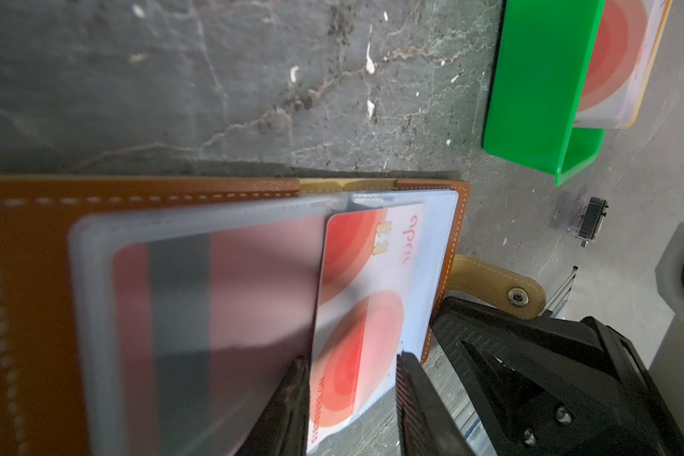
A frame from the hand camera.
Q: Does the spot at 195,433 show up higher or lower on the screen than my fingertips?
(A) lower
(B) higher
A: (A) lower
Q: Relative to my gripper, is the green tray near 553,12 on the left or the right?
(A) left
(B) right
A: (B) right
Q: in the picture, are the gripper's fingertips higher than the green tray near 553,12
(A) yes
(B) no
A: (B) no
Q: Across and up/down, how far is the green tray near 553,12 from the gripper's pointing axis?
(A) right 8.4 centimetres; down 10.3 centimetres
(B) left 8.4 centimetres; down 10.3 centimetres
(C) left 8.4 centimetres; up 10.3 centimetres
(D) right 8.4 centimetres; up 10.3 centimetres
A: (D) right 8.4 centimetres; up 10.3 centimetres
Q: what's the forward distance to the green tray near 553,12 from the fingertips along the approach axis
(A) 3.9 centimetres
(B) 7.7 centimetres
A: (B) 7.7 centimetres
